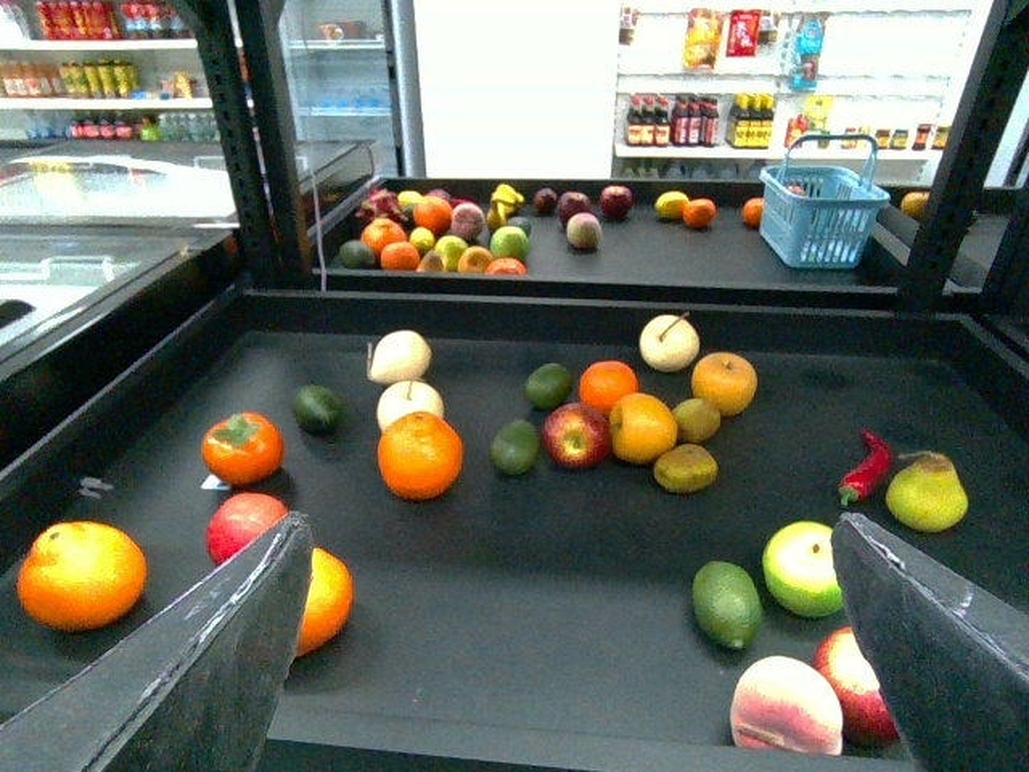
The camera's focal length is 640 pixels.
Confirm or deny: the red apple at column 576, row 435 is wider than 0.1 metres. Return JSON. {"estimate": false}
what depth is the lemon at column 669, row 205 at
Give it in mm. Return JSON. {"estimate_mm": 1813}
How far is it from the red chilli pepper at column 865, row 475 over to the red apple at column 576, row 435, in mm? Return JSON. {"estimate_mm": 340}
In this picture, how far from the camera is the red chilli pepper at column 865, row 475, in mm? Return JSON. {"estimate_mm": 742}
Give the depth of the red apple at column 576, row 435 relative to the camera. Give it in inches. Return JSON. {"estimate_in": 30.1}
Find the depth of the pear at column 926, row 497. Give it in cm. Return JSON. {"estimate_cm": 67.8}
